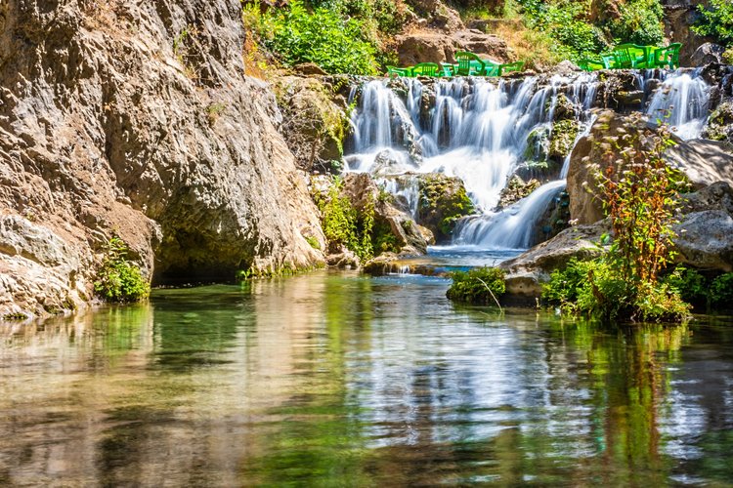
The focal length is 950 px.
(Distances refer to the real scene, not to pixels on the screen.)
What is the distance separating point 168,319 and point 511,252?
1274 centimetres

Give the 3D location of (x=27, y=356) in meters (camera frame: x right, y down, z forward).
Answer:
(-2.66, 0.89, 7.50)

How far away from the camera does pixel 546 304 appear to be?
11.8 metres

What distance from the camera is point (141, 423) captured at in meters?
5.15

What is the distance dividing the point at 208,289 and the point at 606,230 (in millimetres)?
5901

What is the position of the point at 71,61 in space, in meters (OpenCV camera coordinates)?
(-3.70, -2.29, 11.97)

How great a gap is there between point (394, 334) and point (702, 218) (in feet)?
14.6

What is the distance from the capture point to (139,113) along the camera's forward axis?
12789 millimetres

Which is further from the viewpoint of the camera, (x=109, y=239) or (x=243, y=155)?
(x=243, y=155)

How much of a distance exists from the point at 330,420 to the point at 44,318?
19.1 feet

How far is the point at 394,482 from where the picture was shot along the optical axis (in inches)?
159

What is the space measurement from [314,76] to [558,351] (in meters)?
22.3

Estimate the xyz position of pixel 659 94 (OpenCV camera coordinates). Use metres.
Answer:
(9.20, -4.71, 29.97)

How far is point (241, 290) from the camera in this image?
46.8 feet

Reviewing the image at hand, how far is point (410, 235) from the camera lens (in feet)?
71.7

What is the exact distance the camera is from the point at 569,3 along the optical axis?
160ft

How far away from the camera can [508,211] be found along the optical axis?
24.4m

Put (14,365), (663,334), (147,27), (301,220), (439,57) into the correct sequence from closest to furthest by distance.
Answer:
(14,365) < (663,334) < (147,27) < (301,220) < (439,57)

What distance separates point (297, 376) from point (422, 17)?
3958cm

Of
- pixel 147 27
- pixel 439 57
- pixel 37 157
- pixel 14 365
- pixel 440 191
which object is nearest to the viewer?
pixel 14 365

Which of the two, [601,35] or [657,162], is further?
[601,35]

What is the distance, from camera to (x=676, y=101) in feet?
98.0

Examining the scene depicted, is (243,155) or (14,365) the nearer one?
(14,365)
